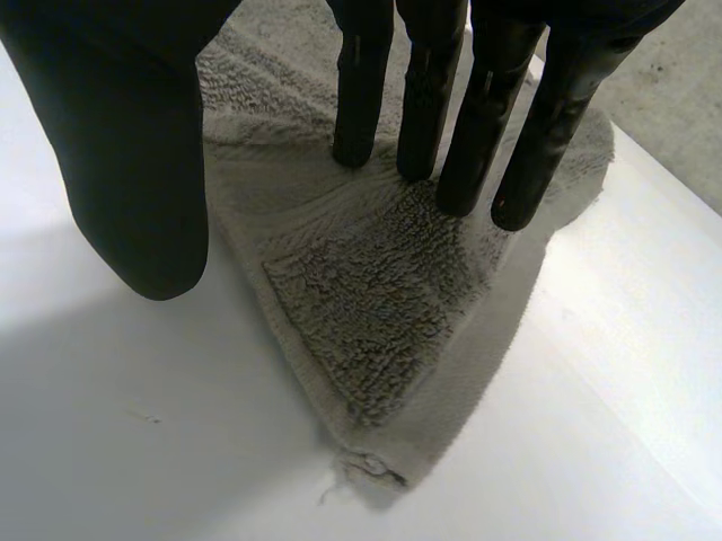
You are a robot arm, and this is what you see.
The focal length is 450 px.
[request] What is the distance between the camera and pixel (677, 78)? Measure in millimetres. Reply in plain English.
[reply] The estimated depth of pixel (677, 78) from the camera is 547 mm.
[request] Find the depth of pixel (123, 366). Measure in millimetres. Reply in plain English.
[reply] Along the camera's viewing axis, pixel (123, 366) is 237 mm out.
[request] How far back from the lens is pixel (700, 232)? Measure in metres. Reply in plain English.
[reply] The estimated depth of pixel (700, 232) from the camera is 0.517 m.
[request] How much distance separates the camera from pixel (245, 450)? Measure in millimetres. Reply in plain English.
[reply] The z-distance from the camera to pixel (245, 450) is 236 mm.
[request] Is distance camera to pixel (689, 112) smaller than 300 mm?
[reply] Nope.
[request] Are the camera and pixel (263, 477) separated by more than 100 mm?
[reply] Yep.
